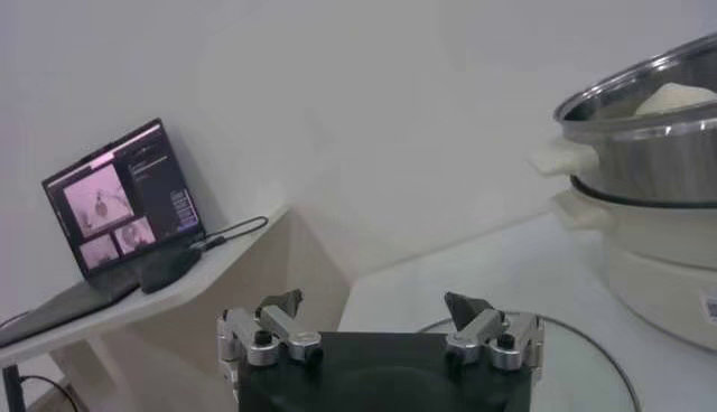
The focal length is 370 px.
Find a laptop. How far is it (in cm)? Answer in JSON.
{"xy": [120, 197], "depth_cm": 76.7}
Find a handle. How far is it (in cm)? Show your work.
Position in the image: (566, 158)
Opposite edges: (528, 159), (596, 153)
Apparent span = sqrt((596 - 528)^2 + (159 - 153)^2) = 68 px
True span: about 6.0 cm
Depth = focal length * true span / apparent span = 370 * 6.0 / 68 = 32.6 cm
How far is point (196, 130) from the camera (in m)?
0.725
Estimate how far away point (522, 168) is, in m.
0.652
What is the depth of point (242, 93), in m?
0.689
